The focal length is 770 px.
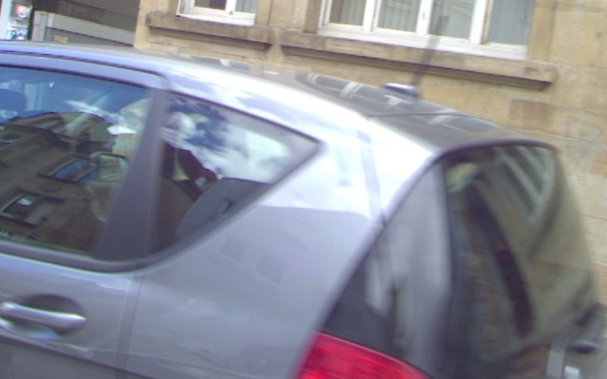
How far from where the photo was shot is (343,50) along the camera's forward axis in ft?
22.1

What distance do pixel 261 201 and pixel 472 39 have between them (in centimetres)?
400

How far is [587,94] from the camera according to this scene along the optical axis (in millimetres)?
5908

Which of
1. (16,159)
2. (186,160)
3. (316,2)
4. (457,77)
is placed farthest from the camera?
(316,2)

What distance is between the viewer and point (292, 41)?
6.96 m

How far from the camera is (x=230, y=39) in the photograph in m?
7.28

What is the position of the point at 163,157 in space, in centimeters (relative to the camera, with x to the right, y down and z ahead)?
(-31, -7, 167)

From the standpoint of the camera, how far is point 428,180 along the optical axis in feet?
4.85

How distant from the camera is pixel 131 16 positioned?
1884cm

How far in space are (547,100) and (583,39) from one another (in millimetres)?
511

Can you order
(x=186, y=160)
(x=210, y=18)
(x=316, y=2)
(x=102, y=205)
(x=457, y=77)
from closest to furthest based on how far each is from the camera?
(x=186, y=160) → (x=102, y=205) → (x=457, y=77) → (x=316, y=2) → (x=210, y=18)

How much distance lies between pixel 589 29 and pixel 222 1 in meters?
4.14

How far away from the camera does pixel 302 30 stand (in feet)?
22.9

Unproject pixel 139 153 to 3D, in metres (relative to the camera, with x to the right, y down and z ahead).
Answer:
(-0.36, -0.08, 1.68)

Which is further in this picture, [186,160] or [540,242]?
[540,242]

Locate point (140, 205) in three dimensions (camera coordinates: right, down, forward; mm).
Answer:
(-745, 65, 3505)

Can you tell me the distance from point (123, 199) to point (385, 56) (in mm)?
3547

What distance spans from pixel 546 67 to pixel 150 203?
3655 millimetres

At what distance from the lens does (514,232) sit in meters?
2.19

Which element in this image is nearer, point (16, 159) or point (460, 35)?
point (16, 159)

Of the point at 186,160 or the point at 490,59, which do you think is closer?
the point at 186,160

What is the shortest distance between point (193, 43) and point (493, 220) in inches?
239

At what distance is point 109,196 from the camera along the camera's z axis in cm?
363
